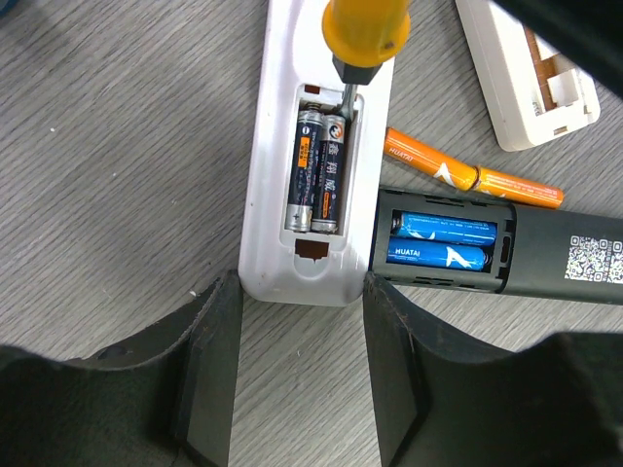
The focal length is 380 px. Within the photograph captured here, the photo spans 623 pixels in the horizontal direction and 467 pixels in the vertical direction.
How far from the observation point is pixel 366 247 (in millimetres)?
141

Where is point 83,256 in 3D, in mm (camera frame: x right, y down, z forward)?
(-86, 8, 142)

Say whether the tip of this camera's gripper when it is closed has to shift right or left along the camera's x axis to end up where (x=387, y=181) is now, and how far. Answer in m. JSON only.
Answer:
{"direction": "right", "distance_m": 0.035}

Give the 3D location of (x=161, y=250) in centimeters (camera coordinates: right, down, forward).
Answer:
(-5.8, 0.6, 14.6)

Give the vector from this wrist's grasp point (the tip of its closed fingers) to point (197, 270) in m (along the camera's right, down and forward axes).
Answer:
(-0.042, -0.004, 0.000)

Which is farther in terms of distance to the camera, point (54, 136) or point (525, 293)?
point (525, 293)

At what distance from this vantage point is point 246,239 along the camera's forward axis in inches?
5.36

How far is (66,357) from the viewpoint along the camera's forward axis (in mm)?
143

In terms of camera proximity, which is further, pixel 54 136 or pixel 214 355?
pixel 54 136

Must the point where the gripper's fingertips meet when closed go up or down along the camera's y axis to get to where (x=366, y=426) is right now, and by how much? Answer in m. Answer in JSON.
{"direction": "down", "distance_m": 0.066}

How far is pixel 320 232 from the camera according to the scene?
13.9 cm

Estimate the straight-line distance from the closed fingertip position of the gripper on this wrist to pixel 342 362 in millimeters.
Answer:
42

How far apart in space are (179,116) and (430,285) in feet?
0.395

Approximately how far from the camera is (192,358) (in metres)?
0.078

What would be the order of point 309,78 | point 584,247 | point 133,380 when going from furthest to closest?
point 584,247
point 309,78
point 133,380

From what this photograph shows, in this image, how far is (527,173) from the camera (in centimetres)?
17.2

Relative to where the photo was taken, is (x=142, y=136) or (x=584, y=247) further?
(x=584, y=247)

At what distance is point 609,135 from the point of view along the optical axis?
179 mm

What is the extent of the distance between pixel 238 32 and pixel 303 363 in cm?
13.4

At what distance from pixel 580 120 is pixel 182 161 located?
0.527 feet

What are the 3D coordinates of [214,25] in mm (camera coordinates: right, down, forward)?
(-37, -80, 144)

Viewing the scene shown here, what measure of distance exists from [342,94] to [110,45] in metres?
0.086

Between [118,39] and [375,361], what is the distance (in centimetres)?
14.4

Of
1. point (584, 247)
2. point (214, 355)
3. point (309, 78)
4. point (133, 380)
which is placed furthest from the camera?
point (584, 247)

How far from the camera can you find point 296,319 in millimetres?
158

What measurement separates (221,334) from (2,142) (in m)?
0.108

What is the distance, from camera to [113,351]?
0.242 feet
